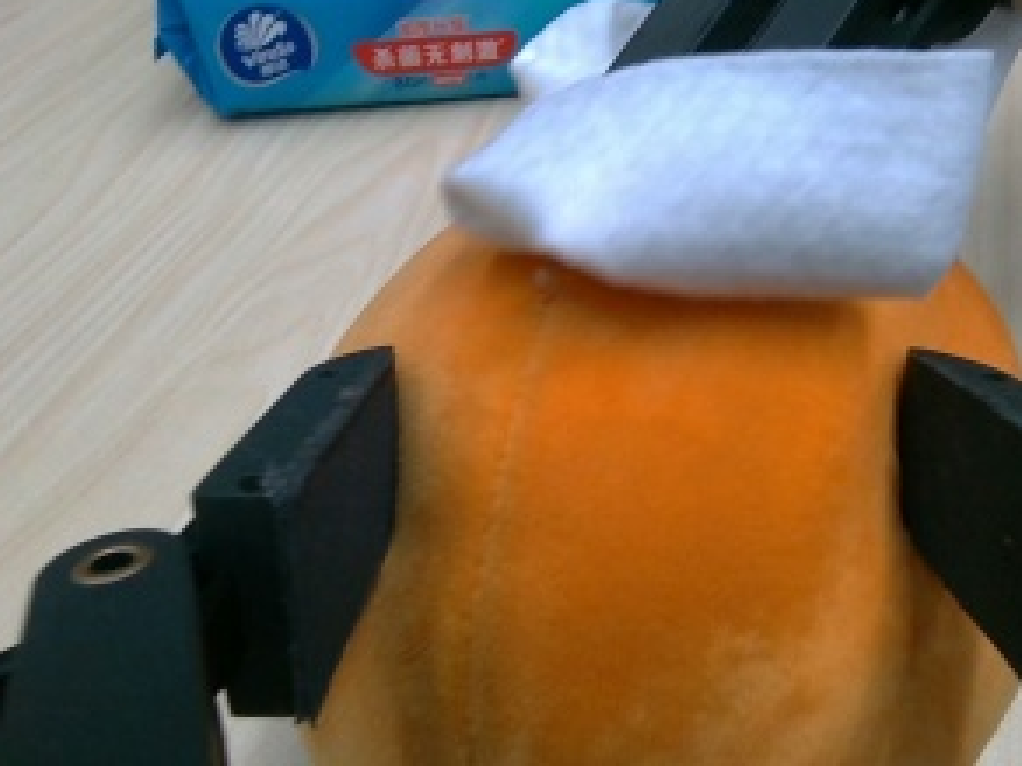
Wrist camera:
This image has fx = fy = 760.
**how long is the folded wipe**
55 millimeters

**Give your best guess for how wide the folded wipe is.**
26 millimeters

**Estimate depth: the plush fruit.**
74 millimeters

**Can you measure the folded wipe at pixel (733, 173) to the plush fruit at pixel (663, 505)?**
34 millimeters

